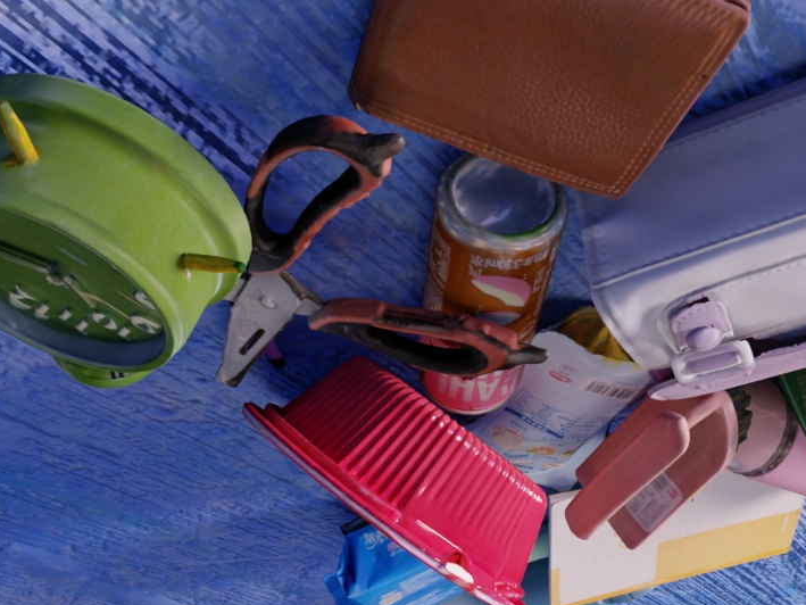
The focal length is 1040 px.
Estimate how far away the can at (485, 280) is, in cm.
49.9
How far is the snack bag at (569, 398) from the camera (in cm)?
64.3
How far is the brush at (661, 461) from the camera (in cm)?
60.3
